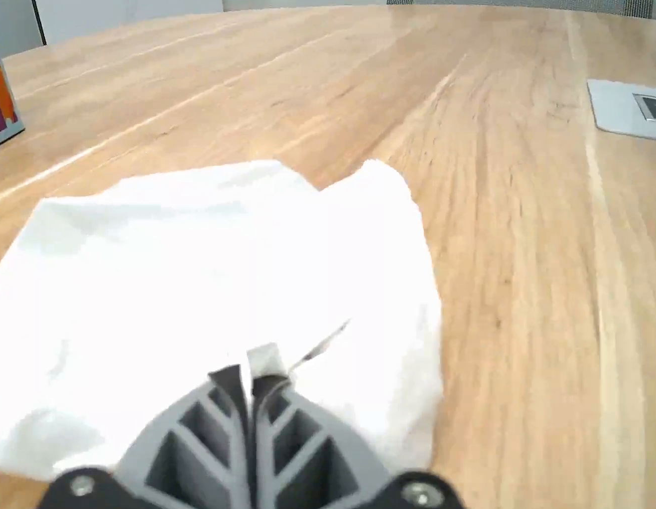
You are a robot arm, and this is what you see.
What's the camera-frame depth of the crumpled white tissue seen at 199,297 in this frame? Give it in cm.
Its depth is about 14.5cm.
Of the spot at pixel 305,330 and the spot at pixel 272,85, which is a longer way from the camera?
That's the spot at pixel 272,85.
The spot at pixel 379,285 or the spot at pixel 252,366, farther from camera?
That's the spot at pixel 379,285.
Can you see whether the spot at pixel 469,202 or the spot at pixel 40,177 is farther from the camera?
The spot at pixel 40,177 is farther.
